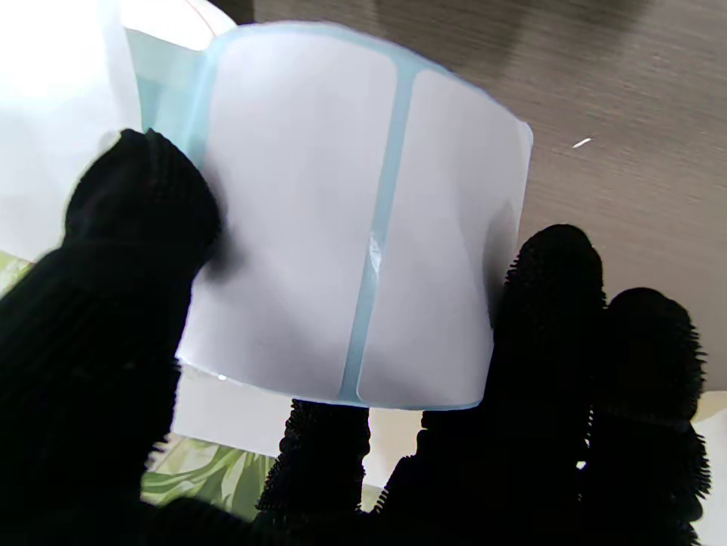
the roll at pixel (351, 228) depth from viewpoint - 3.4 inches
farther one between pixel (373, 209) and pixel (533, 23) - pixel (533, 23)
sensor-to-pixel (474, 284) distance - 3.7 inches
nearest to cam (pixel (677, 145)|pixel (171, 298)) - pixel (171, 298)
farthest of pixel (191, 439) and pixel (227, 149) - pixel (191, 439)
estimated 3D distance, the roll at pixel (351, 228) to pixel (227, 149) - 1.2 inches
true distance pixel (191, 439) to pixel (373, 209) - 16.8 inches
